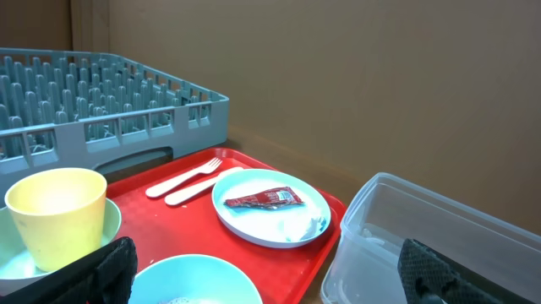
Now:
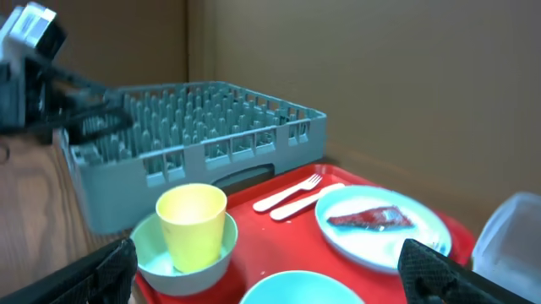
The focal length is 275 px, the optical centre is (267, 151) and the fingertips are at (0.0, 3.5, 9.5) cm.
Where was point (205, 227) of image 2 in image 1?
[77, 217]
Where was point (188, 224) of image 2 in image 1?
[53, 214]
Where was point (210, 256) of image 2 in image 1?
[88, 248]
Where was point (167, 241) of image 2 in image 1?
[24, 237]
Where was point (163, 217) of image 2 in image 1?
[16, 209]
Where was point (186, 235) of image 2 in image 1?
[50, 227]
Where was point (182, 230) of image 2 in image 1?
[43, 223]
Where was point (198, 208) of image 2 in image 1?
[69, 196]
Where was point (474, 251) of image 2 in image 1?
[342, 221]
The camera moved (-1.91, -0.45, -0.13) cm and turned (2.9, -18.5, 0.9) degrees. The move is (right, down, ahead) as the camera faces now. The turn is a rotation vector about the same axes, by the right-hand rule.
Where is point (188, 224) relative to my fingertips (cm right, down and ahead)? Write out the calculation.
Match in image 1: (53, 214)
Lens distortion: small, but the parallax is too slight for a reliable depth
Depth ≈ 26.5 cm
Right of the camera = (x - centre x) × depth / focal length = (188 - 267) × 26.5 / 275 = -7.6 cm
Down from the camera = (y - centre y) × depth / focal length = (224 - 151) × 26.5 / 275 = 7.0 cm
From the fingertips = (right, down, depth) - fingertips = (-7.6, 7.0, 26.5) - (0.0, 3.5, 9.5) = (-7.6, 3.5, 17.0) cm
If I closed now, would that point be between the fingertips? no
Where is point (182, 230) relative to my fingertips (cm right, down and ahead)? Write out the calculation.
Match in image 1: (43, 223)
Lens distortion: small
Corrected for the turn = (43, 223) rotated by (-2.9, 18.5, -0.9) degrees = (162, 227)
Parallax in x = 162 - 182 = -20 px
Pixels from centre = 162 - 267 = -105 px
Depth = (focal length × move right - pixels from centre × move ahead) / parallax = (275 × (-1.91) - (-105) × (-0.13)) / (-20) = (-525.25 - 13.65) / (-20) = -538.9 / (-20) = 26.9 cm
Right of the camera ≈ -8.4 cm
Down from the camera ≈ 7.9 cm
From the fingertips = (right, down, depth) - fingertips = (-8.4, 7.9, 26.9) - (0.0, 3.5, 9.5) = (-8.4, 4.4, 17.4) cm
If I closed now, would that point be between the fingertips? no
